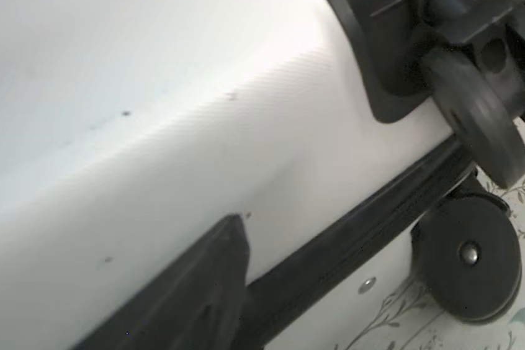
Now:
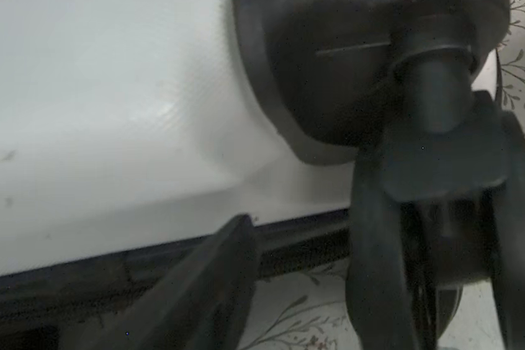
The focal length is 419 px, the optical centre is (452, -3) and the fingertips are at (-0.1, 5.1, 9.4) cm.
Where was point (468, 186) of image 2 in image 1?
[495, 20]
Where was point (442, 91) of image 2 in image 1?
out of view
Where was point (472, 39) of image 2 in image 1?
out of view
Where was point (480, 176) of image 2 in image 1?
[498, 15]
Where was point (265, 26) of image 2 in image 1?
out of view
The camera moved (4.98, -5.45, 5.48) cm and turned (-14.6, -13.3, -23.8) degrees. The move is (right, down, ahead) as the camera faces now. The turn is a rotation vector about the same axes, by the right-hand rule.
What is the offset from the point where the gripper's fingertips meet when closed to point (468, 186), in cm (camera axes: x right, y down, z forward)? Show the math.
Match in image 1: (495, 20)
Lens distortion: small
Without the rotation = (495, 20) rotated by (14.6, 13.3, 23.8) degrees = (605, -49)
Shift in y = -49 - 186 = -235 px
Pixels from centre = -49 - (-3) = -46 px
Depth = (focal length * move down - pixels from centre * move ahead) / shift = (419 * (-5.45) - (-46) * 5.48) / (-235) = (-2283.55 - (-252.08)) / (-235) = -2031.47 / (-235) = 8.6 cm
Right of the camera ≈ 0.3 cm
Down from the camera ≈ 3.7 cm
Offset = (right, down, depth) - fingertips = (0.3, 3.7, 8.6) - (-0.1, 5.1, 9.4) = (0.4, -1.4, -0.8) cm
Is that point where the fingertips would close? maybe
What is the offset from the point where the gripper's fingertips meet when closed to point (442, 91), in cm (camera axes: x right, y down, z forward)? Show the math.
Match in image 1: out of view, so can't triangulate
Depth ≈ 10.4 cm
Right of the camera = (x - centre x) * depth / focal length = (442 - 452) * 10.4 / 419 = -0.2 cm
Down from the camera = (y - centre y) * depth / focal length = (91 - (-3)) * 10.4 / 419 = 2.3 cm
Offset = (right, down, depth) - fingertips = (-0.2, 2.3, 10.4) - (-0.1, 5.1, 9.4) = (-0.1, -2.8, 1.0) cm
Is that point where the fingertips would close? no
